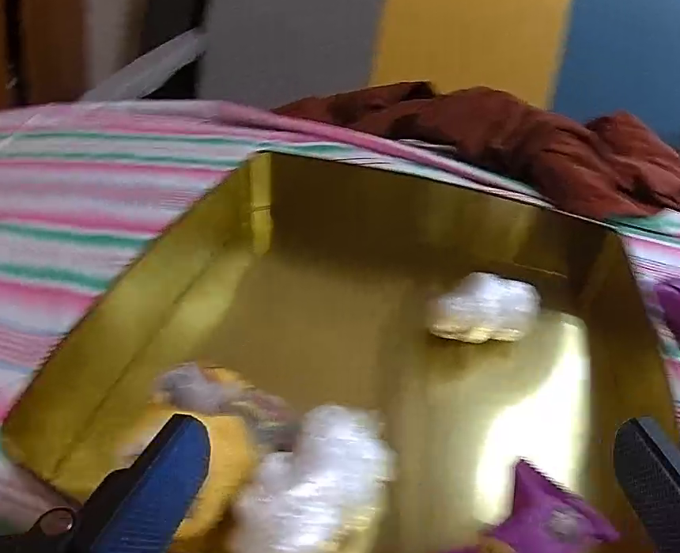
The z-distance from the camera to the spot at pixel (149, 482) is 8.4 cm.
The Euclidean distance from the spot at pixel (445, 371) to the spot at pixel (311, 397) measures 7.7 cm.
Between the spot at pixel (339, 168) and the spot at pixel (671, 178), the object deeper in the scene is the spot at pixel (671, 178).
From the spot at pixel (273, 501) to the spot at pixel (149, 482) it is 8.0 cm.
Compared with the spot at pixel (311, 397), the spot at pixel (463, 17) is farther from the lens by 61.5 cm.
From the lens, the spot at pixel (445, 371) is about 26.4 cm away.
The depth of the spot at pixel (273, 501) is 15.4 cm.
